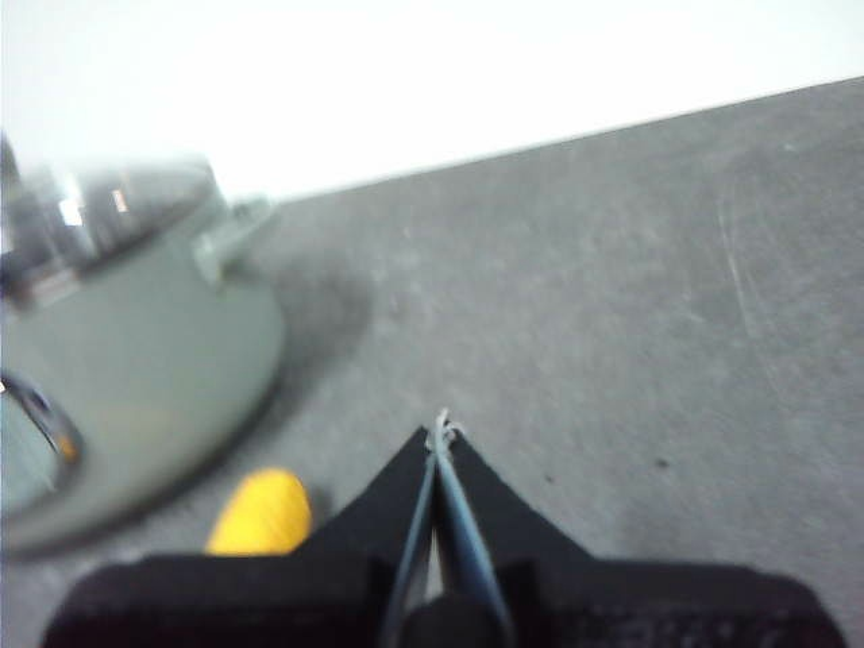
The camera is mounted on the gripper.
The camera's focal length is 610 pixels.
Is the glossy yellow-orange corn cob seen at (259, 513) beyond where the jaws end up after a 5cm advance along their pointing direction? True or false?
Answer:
true
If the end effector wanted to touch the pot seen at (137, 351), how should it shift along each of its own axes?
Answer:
left: 15.0cm, down: 5.0cm, forward: 16.0cm
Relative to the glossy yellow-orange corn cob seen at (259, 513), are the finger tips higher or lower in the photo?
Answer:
higher
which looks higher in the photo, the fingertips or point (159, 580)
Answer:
the fingertips
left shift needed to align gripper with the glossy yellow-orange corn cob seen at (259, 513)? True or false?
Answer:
true
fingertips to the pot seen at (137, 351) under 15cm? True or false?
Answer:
false
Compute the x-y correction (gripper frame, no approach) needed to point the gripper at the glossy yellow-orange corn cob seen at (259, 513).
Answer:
left: 8.1cm, down: 10.6cm
